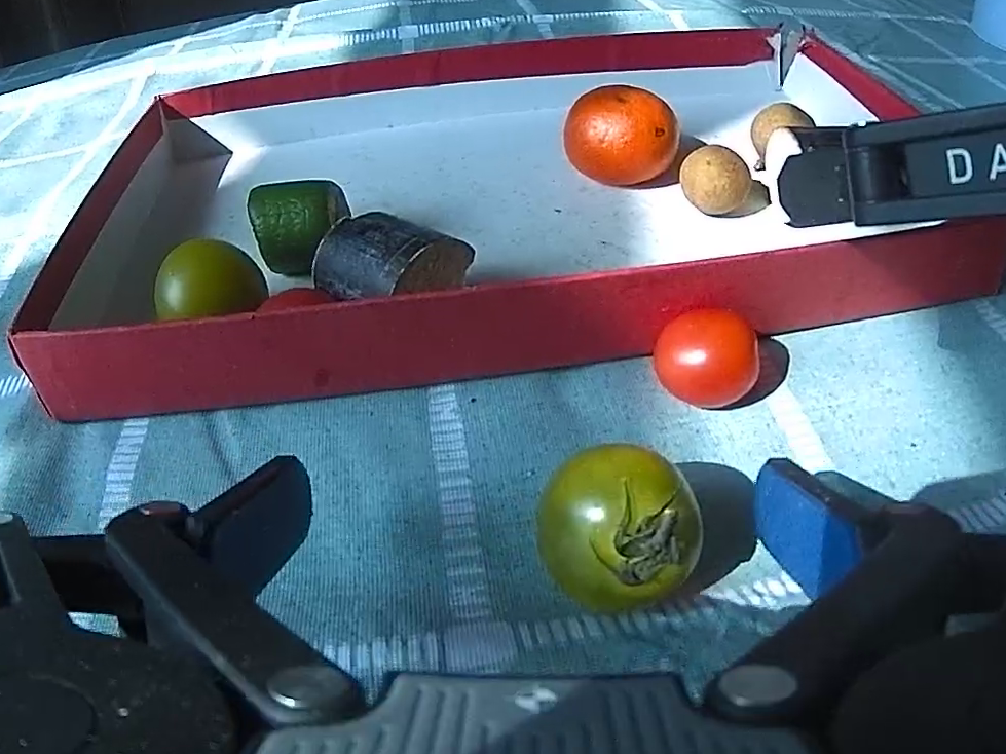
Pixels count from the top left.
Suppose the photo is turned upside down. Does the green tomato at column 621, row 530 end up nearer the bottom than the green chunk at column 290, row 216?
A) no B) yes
A
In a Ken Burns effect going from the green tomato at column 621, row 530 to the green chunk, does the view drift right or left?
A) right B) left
B
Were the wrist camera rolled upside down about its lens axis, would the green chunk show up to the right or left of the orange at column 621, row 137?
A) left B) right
B
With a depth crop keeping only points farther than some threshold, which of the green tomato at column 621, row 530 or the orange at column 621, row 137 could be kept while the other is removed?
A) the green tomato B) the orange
B
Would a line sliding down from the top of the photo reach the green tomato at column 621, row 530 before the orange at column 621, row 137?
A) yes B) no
B
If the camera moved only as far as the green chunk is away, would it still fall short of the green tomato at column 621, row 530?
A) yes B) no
B
